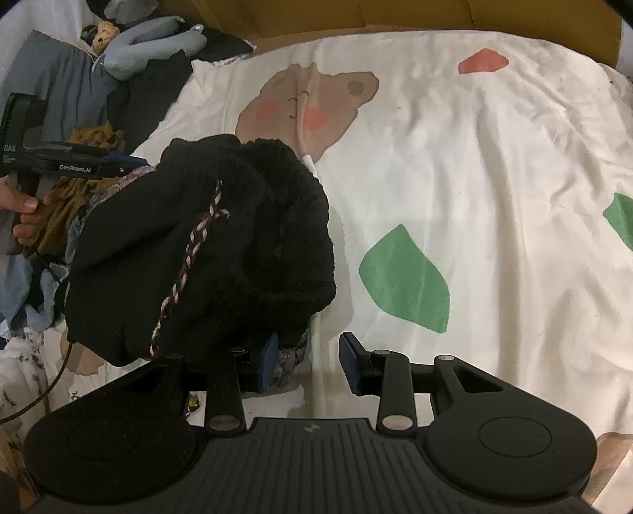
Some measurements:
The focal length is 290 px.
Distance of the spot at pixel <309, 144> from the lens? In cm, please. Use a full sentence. The camera sees the spot at pixel <309, 144> at a depth of 28.1 cm.
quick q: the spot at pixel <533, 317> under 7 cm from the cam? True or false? False
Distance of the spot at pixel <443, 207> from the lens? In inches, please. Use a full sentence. The depth of the spot at pixel <443, 207> is 7.9 in.
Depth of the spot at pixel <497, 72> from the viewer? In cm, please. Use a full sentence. The distance between the lens and the spot at pixel <497, 72> is 22.7 cm.
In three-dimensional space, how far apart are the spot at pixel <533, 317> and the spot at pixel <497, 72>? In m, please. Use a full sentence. The estimated distance from the spot at pixel <497, 72> to the spot at pixel <533, 317> is 0.274 m.
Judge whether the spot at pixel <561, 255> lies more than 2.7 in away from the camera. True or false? True
